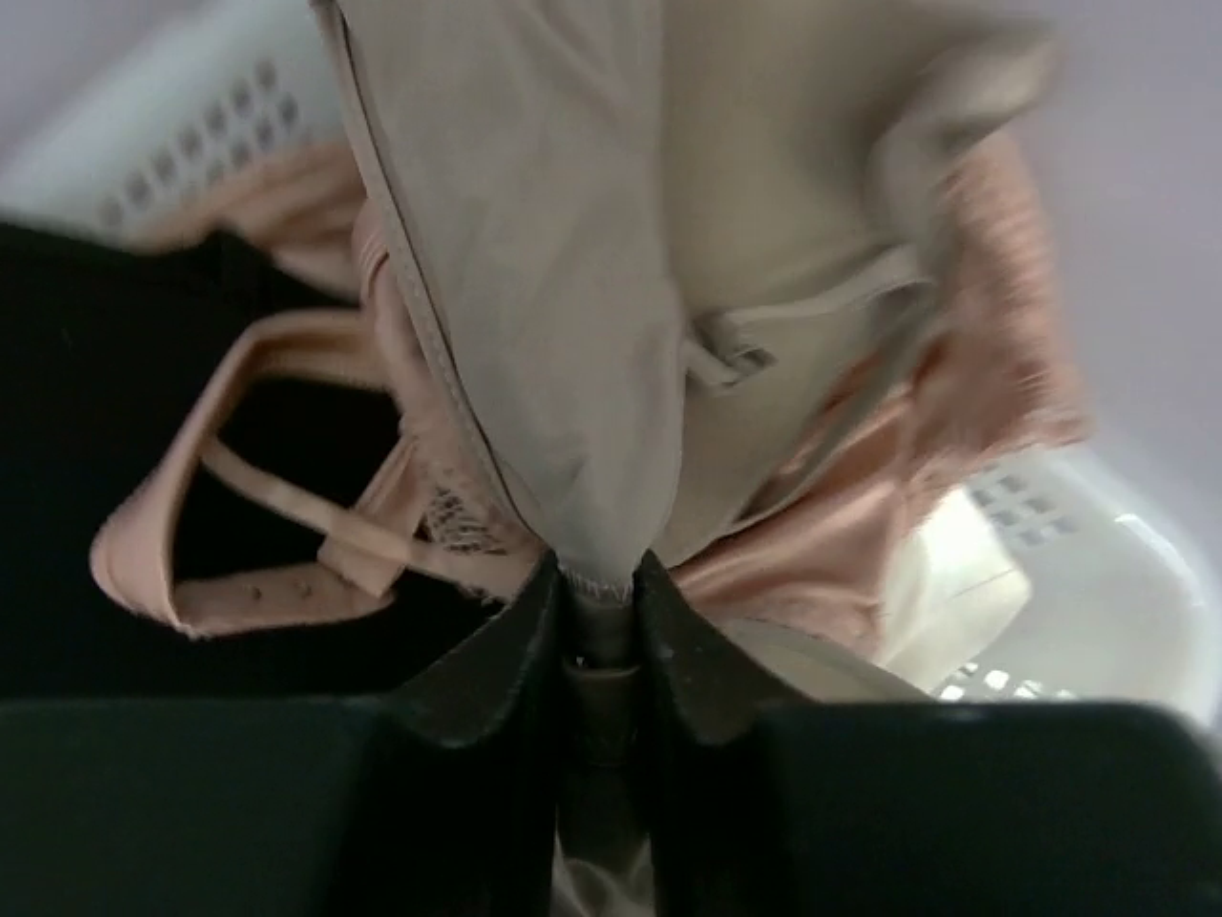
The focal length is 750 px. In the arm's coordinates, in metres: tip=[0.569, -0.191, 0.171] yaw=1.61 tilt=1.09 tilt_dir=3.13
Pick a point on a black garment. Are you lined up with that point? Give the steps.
Black garment: at (77, 381)
Spot straight below the gripper: (597, 564)
Offset right in the picture ≈ -0.113 m
Offset up in the picture ≈ 0.041 m
Picture right, in the arm's axes = (cos(yaw), sin(yaw)) = (cos(1.61), sin(1.61)) = (-0.039, 0.999)
Picture up, in the arm's axes = (-sin(yaw), cos(yaw)) = (-0.999, -0.039)
Move = offset right · picture right + offset up · picture up = -0.113 · (-0.039, 0.999) + 0.041 · (-0.999, -0.039) = (-0.037, -0.114) m
Target = tip + move = (0.569, -0.191) + (-0.037, -0.114) = (0.532, -0.305) m
Length of the move = √((-0.037)² + (-0.114)²) = 0.120 m
Lined up (within 0.02 m)? 0.120 ≥ 0.02, so no
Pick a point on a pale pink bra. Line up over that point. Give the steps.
Pale pink bra: at (287, 598)
Spot straight below the gripper: (597, 564)
Offset right in the picture ≈ -0.065 m
Offset up in the picture ≈ -0.005 m
Picture right, in the arm's axes = (cos(yaw), sin(yaw)) = (cos(1.61), sin(1.61)) = (-0.039, 0.999)
Picture up, in the arm's axes = (-sin(yaw), cos(yaw)) = (-0.999, -0.039)
Move = offset right · picture right + offset up · picture up = -0.065 · (-0.039, 0.999) + (-0.005) · (-0.999, -0.039) = (0.008, -0.065) m
Target = tip + move = (0.569, -0.191) + (0.008, -0.065) = (0.577, -0.256) m
Length of the move = √(0.008² + (-0.065)²) = 0.065 m
Lined up before moving (within 0.02 m)? 0.065 ≥ 0.02, so no
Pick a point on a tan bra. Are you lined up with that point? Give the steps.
Tan bra: at (554, 249)
Spot straight below the gripper: (597, 564)
Offset right in the picture ≈ -0.010 m
Offset up in the picture ≈ 0.041 m
Picture right, in the arm's axes = (cos(yaw), sin(yaw)) = (cos(1.61), sin(1.61)) = (-0.039, 0.999)
Picture up, in the arm's axes = (-sin(yaw), cos(yaw)) = (-0.999, -0.039)
Move = offset right · picture right + offset up · picture up = -0.010 · (-0.039, 0.999) + 0.041 · (-0.999, -0.039) = (-0.041, -0.012) m
Target = tip + move = (0.569, -0.191) + (-0.041, -0.012) = (0.528, -0.203) m
Length of the move = √((-0.041)² + (-0.012)²) = 0.043 m
Lined up (within 0.02 m)? 0.043 ≥ 0.02, so no
